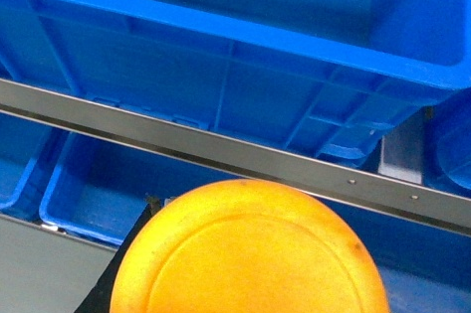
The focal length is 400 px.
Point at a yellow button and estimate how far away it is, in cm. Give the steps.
Pixel: (252, 274)
Endpoints: (118, 268), (376, 268)
Span in the image = 376 − 118 = 258 px
Physical span ≈ 4.2 cm
Depth = focal length × physical span ÷ span in the image = 400 × 4.2 ÷ 258 = 6.5 cm
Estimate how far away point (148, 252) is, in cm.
6.4
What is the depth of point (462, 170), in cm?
31.1
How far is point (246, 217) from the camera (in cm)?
6.4
